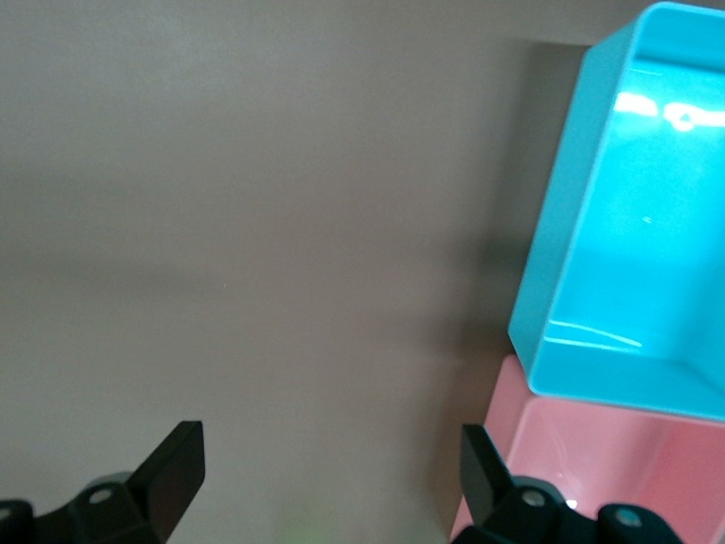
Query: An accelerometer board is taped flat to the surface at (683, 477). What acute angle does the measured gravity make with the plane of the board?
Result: 3 deg
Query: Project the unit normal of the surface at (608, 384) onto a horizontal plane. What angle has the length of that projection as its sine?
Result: 86 deg
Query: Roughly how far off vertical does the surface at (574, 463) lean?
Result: 90 deg
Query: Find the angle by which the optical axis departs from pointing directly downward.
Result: 18 deg
